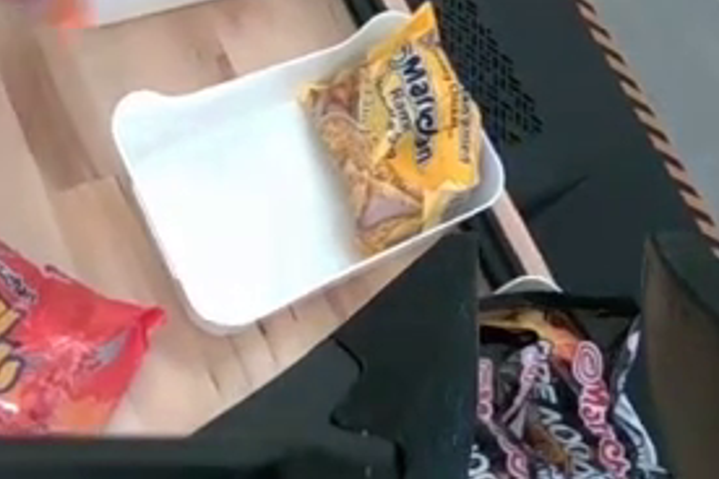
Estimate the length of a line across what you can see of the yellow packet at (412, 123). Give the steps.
Actual size ≈ 9.5 cm
Endpoints: (334, 159), (470, 98)
Apparent size = √((470 − 334)² + (159 − 98)²) = 149 px
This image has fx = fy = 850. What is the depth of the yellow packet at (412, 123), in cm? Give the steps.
Distance = focal length × actual size / apparent size = 850 × 9.5 / 149 = 54.2 cm
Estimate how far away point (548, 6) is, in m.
1.75
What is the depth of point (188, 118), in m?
0.50
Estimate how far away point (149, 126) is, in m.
0.47
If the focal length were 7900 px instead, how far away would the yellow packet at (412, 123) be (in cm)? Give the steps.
Distance = focal length × actual size / apparent size = 7900 × 9.5 / 149 = 503.7 cm
